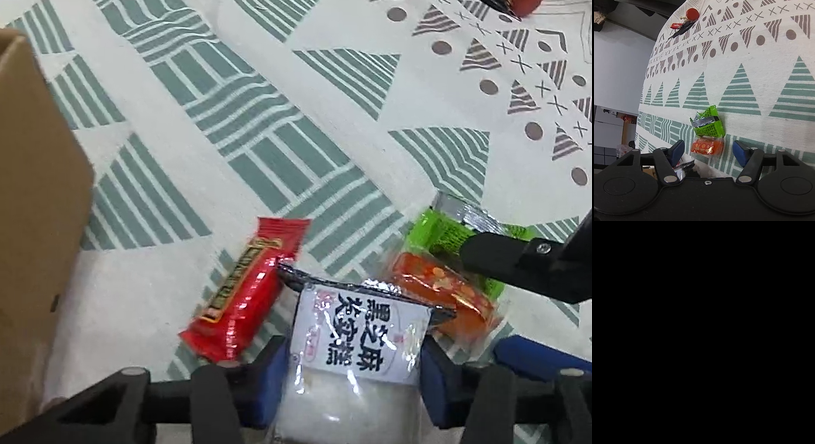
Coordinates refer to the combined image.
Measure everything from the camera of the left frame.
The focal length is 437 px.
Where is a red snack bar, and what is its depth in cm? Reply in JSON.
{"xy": [243, 288], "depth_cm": 16.2}
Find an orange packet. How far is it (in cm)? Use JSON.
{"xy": [438, 288], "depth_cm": 17.8}
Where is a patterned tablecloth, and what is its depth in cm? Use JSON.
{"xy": [301, 96], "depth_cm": 23.2}
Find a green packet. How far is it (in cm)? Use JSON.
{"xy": [443, 233], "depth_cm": 19.7}
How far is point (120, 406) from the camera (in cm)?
7.4
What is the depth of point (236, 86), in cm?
22.3
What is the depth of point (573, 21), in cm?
38.7
